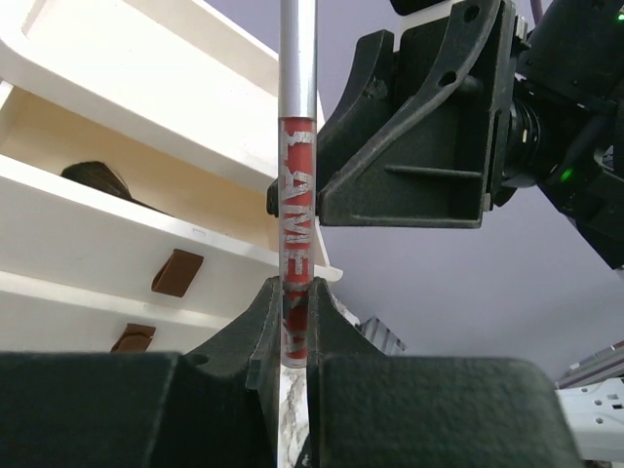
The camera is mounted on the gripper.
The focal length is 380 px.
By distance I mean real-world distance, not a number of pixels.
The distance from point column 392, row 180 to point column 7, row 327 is 10.1 inches.
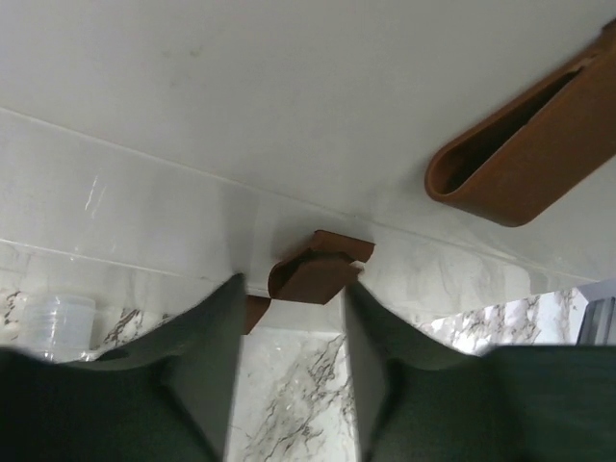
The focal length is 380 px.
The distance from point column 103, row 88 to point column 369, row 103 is 1.7 inches.
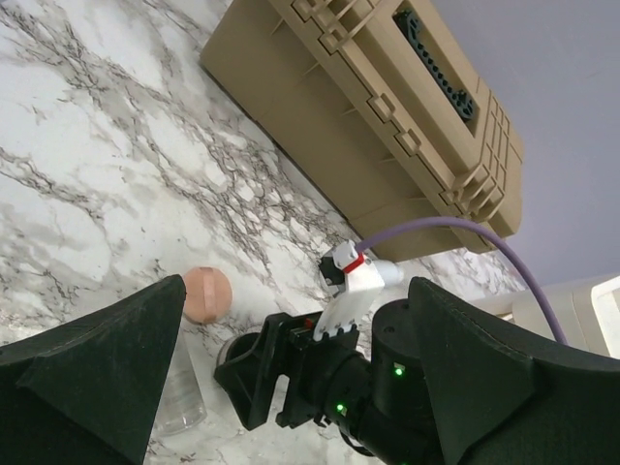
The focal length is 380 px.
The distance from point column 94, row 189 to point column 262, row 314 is 8.5 inches.
